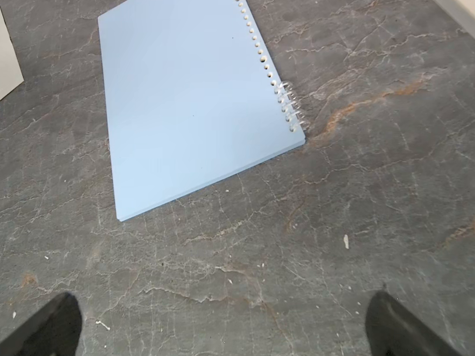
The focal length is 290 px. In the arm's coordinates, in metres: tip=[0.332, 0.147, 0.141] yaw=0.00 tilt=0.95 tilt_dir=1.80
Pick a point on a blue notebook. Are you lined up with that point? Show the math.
Blue notebook: pixel (201, 112)
Spot straight below the gripper: (280, 299)
Offset right in the picture ≈ -0.065 m
Offset up in the picture ≈ 0.152 m
Picture right, in the arm's axes = (cos(yaw), sin(yaw)) = (cos(0.00), sin(0.00)) = (1.000, 0.000)
Picture up, in the arm's axes = (-sin(yaw), cos(yaw)) = (0.000, 1.000)
Move = offset right × picture right + offset up × picture up = -0.065 × (1.000, 0.000) + 0.152 × (0.000, 1.000) = (-0.065, 0.152) m
Goal = tip + move = (0.332, 0.147) + (-0.065, 0.152) = (0.267, 0.299) m
Distance to move = √((-0.065)² + 0.152²) = 0.165 m
Lined up (within 0.02 m)? 0.165 ≥ 0.02, so no
